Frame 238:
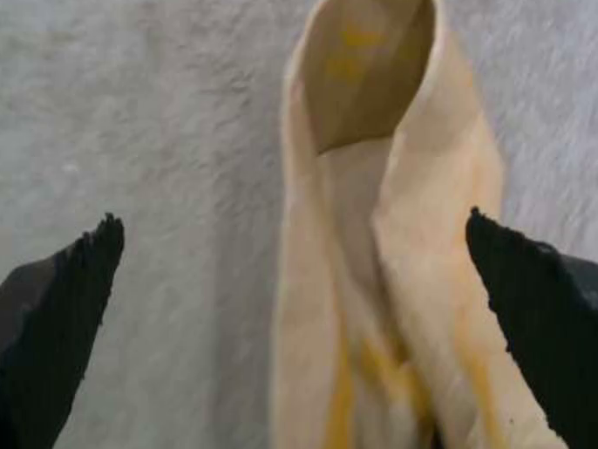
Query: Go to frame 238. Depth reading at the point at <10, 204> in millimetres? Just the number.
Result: 203
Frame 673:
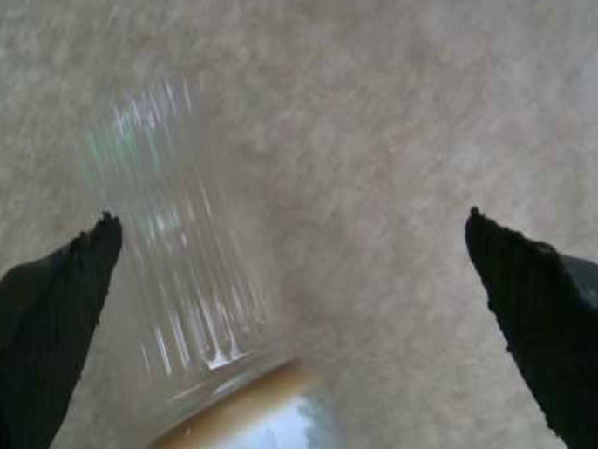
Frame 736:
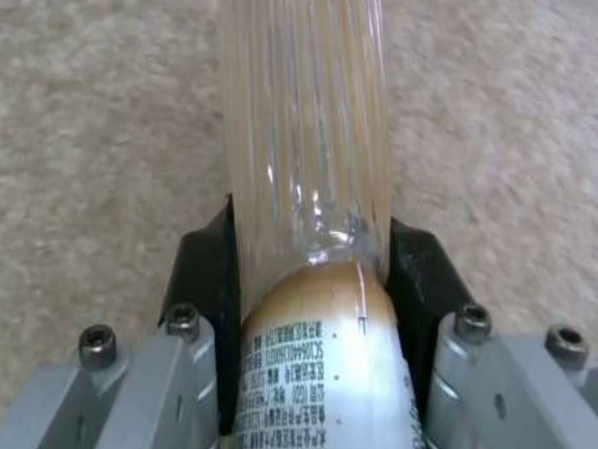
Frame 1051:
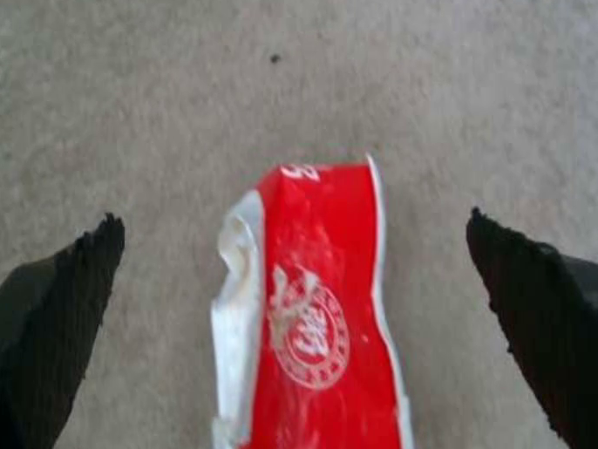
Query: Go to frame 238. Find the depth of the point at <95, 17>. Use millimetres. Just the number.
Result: 222
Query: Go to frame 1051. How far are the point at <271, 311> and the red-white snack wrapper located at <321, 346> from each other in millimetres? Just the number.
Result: 25
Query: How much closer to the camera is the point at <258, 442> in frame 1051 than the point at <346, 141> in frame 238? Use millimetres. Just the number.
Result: 33
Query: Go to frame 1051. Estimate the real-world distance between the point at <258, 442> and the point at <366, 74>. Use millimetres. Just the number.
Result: 183
